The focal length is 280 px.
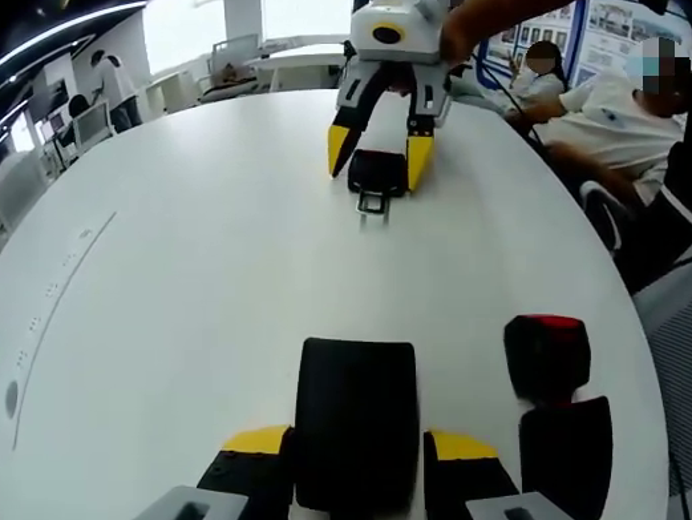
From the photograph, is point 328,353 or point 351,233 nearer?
point 328,353

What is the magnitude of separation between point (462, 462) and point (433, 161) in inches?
11.72

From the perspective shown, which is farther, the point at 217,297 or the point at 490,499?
the point at 217,297

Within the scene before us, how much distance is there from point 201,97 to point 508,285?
106.84 inches

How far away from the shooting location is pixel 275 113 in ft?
1.402

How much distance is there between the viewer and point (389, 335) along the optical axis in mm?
152

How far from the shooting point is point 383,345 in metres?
0.112

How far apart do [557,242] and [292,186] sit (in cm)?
25.8

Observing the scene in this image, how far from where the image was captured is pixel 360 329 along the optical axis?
15.5 centimetres

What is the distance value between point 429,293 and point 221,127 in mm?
433

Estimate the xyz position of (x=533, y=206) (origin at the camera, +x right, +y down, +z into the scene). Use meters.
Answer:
(0.199, -0.064, 0.251)

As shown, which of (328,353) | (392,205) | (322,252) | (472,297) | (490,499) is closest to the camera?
(490,499)

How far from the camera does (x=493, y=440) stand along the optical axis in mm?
108

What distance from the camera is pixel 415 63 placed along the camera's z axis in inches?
8.48

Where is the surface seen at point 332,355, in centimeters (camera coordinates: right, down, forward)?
(-0.5, 3.8, 10.8)

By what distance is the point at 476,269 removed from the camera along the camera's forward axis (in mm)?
187

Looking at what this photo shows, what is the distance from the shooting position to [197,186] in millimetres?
270

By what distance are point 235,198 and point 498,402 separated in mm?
262

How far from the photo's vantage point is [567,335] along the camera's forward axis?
0.115 meters

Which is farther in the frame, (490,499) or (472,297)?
(472,297)

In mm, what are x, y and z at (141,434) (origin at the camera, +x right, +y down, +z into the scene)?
(-119, 93, 105)

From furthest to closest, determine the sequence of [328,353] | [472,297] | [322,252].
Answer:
[322,252]
[472,297]
[328,353]

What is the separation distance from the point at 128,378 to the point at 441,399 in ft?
0.626
